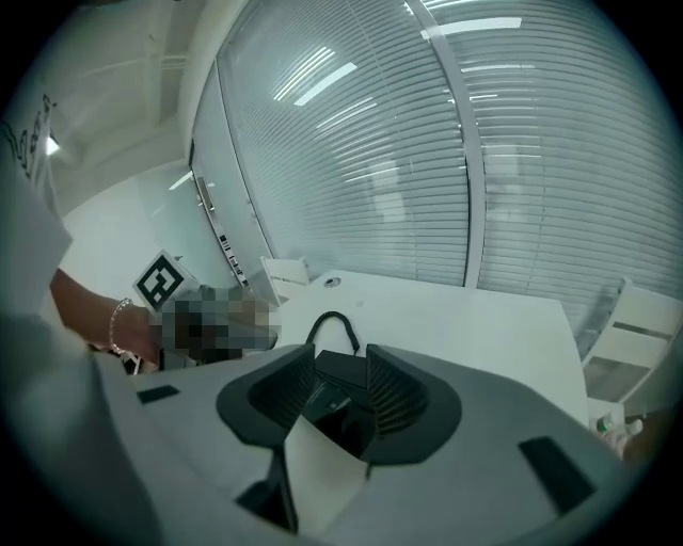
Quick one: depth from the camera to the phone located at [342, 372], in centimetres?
I'd say 21.4 cm.
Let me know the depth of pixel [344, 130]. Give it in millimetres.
Pixel [344, 130] sits about 406 mm away.
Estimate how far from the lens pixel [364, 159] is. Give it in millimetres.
Around 426 mm.
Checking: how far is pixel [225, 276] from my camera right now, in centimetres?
I'd estimate 268.8 cm.
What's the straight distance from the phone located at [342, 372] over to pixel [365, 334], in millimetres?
They're about 150 mm apart.
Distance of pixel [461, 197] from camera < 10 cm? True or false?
false
